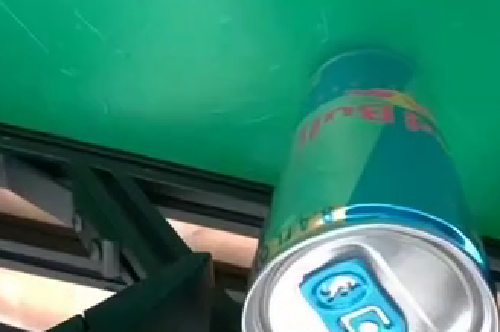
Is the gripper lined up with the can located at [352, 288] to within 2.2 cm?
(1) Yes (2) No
1
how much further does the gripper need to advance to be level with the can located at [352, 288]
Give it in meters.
0.013 m
